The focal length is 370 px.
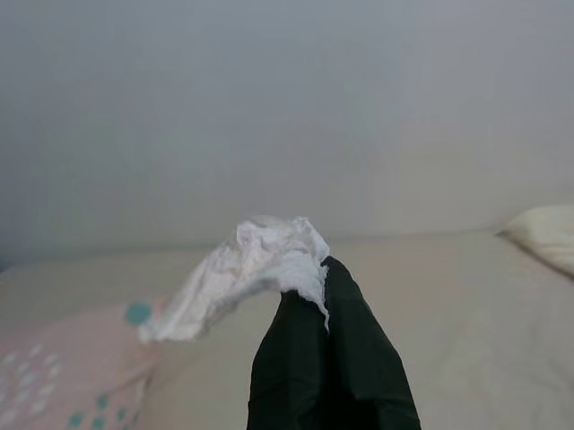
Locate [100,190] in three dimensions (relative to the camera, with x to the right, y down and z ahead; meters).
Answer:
(-0.417, -0.052, 0.805)

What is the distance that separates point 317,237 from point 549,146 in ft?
3.296

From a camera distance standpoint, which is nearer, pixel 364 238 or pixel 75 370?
pixel 75 370

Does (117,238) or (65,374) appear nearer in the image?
(65,374)

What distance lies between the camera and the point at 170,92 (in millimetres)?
779

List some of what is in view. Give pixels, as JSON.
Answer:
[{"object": "crumpled white tissue", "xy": [247, 273]}]

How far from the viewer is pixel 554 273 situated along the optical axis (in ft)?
2.671

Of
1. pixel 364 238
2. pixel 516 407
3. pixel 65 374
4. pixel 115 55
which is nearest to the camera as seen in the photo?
pixel 65 374

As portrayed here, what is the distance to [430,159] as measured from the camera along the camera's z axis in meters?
0.863

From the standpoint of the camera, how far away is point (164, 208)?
834 millimetres

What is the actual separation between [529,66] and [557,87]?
88 millimetres

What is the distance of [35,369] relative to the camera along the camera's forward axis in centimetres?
41.2

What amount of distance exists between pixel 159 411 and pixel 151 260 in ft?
1.269

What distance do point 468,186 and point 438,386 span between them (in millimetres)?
531

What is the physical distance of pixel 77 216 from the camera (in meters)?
0.817

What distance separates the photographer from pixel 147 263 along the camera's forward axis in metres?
0.822

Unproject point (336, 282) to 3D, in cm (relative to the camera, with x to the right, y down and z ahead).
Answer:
(1.0, 1.5, 8.0)

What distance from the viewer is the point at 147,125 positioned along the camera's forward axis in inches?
30.97
